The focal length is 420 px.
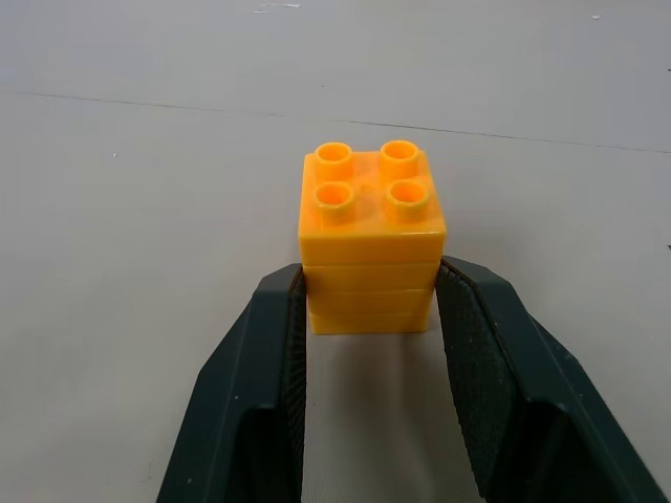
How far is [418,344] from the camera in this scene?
10.2cm

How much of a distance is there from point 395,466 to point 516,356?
42 millimetres

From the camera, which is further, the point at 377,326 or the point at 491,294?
the point at 377,326

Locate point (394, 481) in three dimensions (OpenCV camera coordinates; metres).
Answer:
(0.012, 0.048, 0.085)

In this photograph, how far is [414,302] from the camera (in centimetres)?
10.4

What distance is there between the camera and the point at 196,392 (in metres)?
0.063

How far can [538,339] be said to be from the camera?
2.49 inches

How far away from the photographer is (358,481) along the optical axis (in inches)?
3.37

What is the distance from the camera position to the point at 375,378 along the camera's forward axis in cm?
9.8

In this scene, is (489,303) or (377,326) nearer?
(489,303)

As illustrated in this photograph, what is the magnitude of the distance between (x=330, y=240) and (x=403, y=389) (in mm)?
40

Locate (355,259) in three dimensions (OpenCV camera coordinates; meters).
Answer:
(0.004, 0.001, 0.091)

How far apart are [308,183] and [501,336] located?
0.178 feet

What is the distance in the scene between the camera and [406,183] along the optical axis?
0.294ft

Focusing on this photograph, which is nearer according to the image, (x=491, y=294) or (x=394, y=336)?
(x=491, y=294)

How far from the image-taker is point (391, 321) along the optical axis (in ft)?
0.337

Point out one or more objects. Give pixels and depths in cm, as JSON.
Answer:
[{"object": "yellow-orange cube", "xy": [369, 236], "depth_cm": 8.6}]

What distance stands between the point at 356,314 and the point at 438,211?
1.39 inches
